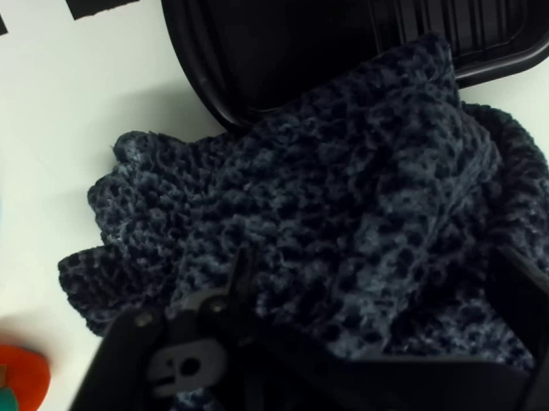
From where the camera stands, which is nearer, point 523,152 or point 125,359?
point 125,359

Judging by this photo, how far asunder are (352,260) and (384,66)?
11.0 cm

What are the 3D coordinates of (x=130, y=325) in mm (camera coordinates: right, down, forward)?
(-35, 30, 106)

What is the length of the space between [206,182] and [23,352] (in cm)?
28.1

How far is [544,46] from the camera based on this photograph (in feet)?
0.874

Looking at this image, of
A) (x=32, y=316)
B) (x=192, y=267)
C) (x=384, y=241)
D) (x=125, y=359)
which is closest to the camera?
(x=125, y=359)

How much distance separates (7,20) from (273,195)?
244mm

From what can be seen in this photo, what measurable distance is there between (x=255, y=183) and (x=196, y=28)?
0.128 m

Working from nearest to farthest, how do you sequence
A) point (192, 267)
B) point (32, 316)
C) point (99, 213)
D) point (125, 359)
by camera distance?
point (125, 359)
point (192, 267)
point (99, 213)
point (32, 316)

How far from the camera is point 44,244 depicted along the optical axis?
37.9 centimetres

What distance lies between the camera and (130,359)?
0.094m

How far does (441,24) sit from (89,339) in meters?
0.410

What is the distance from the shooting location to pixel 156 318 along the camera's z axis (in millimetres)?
108

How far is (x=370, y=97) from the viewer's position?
21.1 centimetres

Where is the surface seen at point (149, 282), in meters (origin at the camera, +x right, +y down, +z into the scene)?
(-0.084, 0.052, 0.289)

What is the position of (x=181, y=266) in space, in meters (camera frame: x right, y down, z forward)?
(-0.048, 0.032, 0.224)

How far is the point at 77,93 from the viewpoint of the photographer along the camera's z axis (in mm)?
324

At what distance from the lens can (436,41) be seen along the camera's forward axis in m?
0.217

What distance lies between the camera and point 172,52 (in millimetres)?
309

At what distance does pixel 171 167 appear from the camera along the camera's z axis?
0.284 meters

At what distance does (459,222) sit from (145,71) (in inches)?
9.44

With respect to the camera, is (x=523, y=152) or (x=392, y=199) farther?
(x=523, y=152)

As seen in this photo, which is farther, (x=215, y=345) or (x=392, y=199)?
(x=392, y=199)
